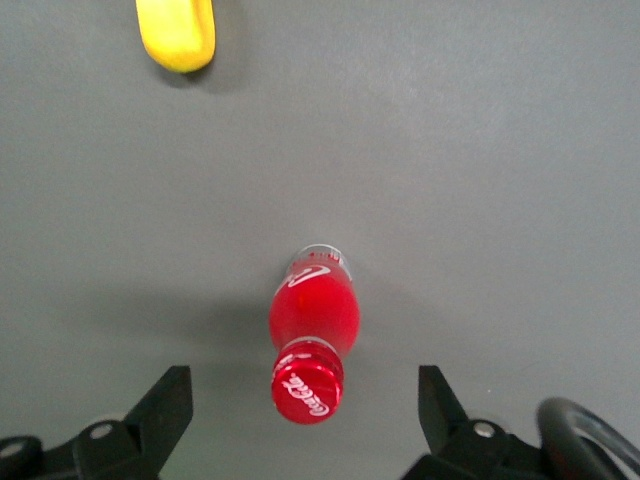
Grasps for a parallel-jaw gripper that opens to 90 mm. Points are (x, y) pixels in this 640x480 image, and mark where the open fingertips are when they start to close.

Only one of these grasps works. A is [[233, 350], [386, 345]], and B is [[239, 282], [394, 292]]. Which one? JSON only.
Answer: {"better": "A", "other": "misses"}

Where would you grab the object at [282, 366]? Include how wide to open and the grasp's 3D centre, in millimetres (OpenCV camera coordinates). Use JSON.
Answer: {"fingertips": [[253, 352], [365, 358]], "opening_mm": 47, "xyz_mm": [-6, 48, 161]}

